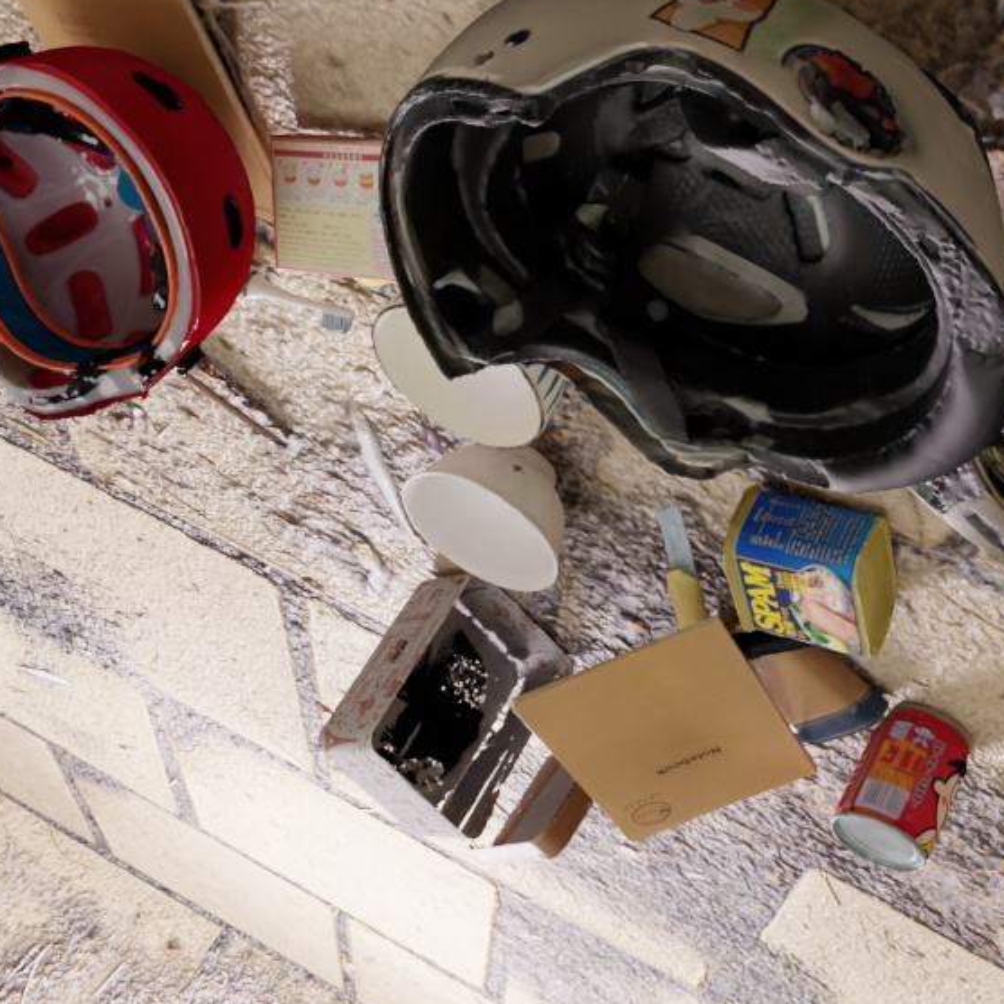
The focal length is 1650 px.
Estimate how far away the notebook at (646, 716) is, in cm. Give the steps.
Endpoints: (514, 705), (813, 772)
Actual size ≈ 20.7 cm
Size in the image = √((813 - 514)² + (772 - 705)²) = 306 px
Distance from the camera = focal length · actual size / size in the image = 1650 · 20.7 / 306 = 111.6 cm
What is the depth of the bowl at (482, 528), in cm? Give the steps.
Endpoints: (405, 513), (564, 513)
Actual size ≈ 10.6 cm
Size in the image = 564 - 405 = 159 px
Distance from the camera = focal length · actual size / size in the image = 1650 · 10.6 / 159 = 110.0 cm
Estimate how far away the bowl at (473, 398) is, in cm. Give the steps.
Endpoints: (371, 334), (553, 412)
Actual size ≈ 11.5 cm
Size in the image = √((553 - 371)² + (412 - 334)²) = 198 px
Distance from the camera = focal length · actual size / size in the image = 1650 · 11.5 / 198 = 95.8 cm
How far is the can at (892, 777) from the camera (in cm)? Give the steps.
Endpoints: (935, 710), (868, 862)
Actual size ≈ 11.0 cm
Size in the image = √((935 - 868)² + (862 - 710)²) = 166 px
Distance from the camera = focal length · actual size / size in the image = 1650 · 11.0 / 166 = 109.3 cm
